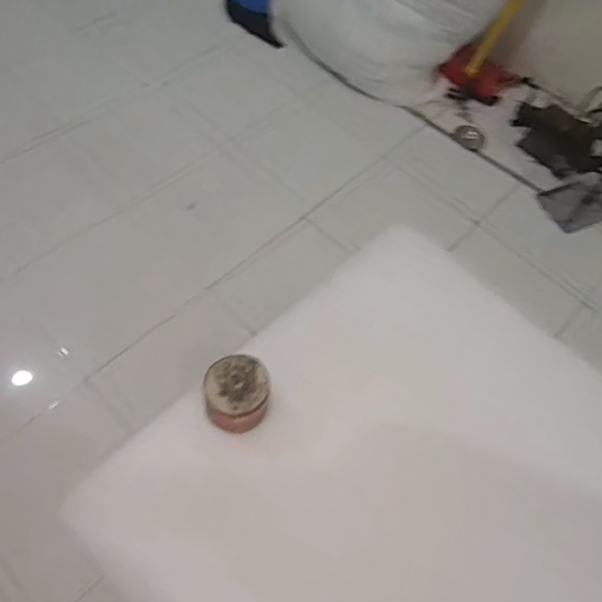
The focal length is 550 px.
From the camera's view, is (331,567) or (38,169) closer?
(331,567)

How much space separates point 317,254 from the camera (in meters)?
1.691

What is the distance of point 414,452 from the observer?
137.6 centimetres

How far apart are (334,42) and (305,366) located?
113.0cm

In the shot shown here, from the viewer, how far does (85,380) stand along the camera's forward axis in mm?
1407

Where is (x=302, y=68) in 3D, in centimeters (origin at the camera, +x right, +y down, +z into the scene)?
(0.5, -86.4, 204.6)

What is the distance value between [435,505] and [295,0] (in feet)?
5.574

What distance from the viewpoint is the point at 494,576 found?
1266 mm

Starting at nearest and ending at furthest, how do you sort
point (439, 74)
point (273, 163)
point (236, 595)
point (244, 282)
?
1. point (236, 595)
2. point (244, 282)
3. point (273, 163)
4. point (439, 74)

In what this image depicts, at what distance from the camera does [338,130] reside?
186.3cm

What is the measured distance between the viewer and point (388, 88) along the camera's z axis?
1849 millimetres

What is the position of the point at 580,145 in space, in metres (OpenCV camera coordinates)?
(0.922, -0.514, 1.819)

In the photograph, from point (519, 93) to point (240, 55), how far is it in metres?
1.035

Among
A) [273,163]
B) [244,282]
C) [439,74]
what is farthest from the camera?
[439,74]

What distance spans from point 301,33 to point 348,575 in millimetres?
1709

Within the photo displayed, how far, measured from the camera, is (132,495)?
125.4 centimetres

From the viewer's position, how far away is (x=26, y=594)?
118.0 cm

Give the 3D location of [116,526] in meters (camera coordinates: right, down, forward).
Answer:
(-0.414, 0.504, 1.231)

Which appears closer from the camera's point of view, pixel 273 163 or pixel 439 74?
pixel 273 163

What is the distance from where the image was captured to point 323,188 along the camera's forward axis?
177.9 cm

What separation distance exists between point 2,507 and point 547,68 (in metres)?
2.219

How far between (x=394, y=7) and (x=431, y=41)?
0.522 ft
